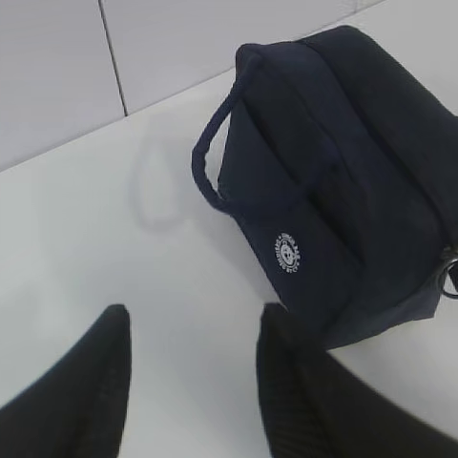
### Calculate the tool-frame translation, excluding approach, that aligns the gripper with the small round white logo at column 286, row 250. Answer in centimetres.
right 7.9, down 8.9

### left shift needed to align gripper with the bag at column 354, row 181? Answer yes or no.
no

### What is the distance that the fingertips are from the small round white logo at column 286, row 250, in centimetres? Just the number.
27.4

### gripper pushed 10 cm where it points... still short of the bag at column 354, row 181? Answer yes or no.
yes

